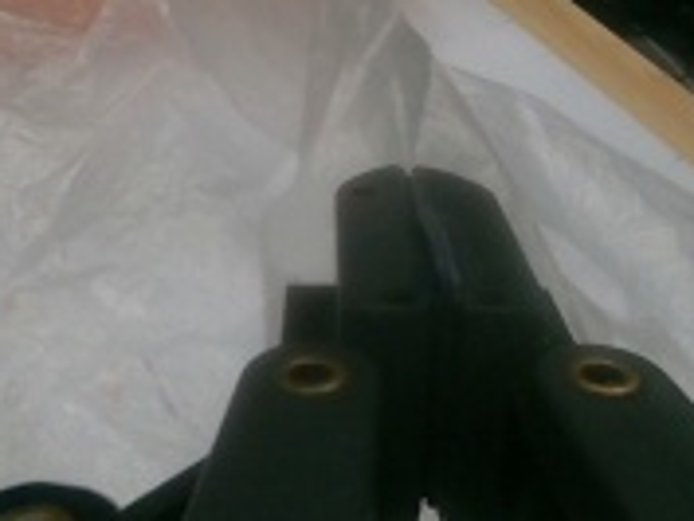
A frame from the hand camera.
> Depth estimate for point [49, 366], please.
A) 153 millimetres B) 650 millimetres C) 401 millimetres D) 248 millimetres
D
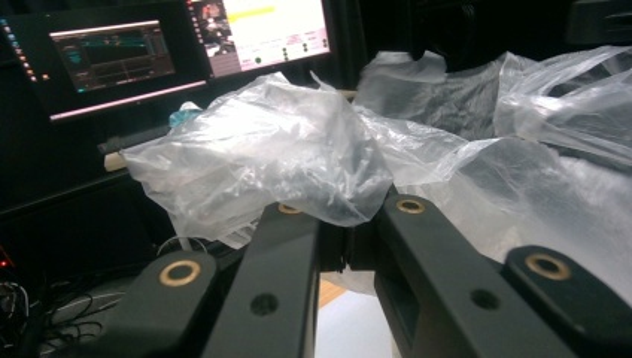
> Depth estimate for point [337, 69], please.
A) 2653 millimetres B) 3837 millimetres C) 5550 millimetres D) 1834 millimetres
D
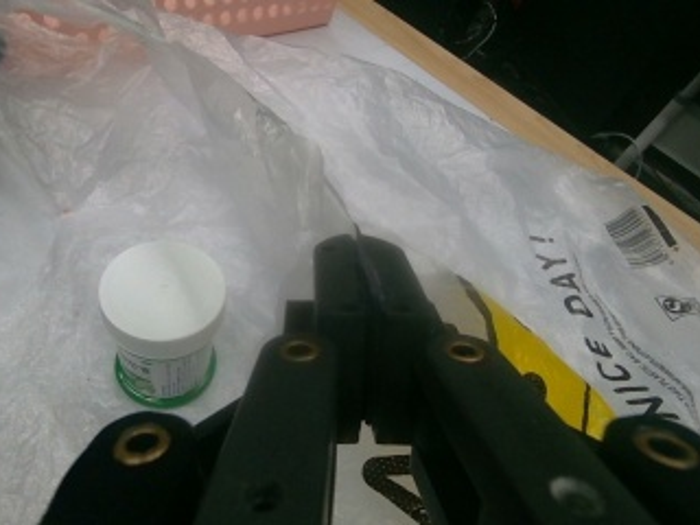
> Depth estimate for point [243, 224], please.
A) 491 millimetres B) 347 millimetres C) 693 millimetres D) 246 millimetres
D
